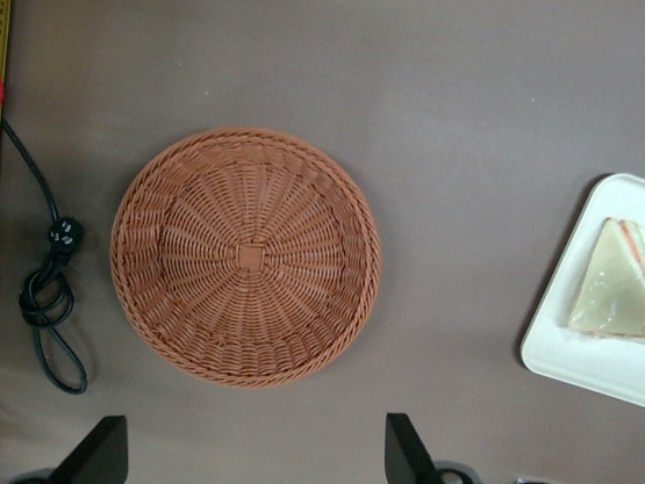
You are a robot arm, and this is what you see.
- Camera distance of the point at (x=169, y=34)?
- Looks like 49.0 centimeters.
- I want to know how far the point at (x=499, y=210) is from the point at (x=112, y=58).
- Best guess: 47.6 centimeters.
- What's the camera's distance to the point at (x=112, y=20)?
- That's 48.6 centimeters.
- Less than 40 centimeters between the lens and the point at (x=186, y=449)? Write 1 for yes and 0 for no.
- 0
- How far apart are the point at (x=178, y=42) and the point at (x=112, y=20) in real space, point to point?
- Somewhere around 7.5 centimeters.
